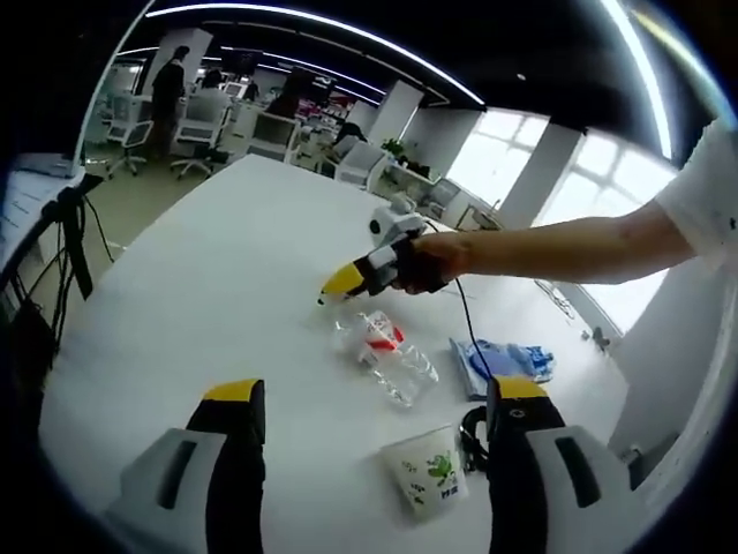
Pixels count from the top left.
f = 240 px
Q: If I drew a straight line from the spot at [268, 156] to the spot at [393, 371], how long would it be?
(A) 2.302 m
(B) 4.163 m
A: A
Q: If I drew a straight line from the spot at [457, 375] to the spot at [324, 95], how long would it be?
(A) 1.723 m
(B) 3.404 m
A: B
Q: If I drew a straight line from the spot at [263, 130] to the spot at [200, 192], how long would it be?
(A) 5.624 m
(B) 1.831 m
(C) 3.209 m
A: B
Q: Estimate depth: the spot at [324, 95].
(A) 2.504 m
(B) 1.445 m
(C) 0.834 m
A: A
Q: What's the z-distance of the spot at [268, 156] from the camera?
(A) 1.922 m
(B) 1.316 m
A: A
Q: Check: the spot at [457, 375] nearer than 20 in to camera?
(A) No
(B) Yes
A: B
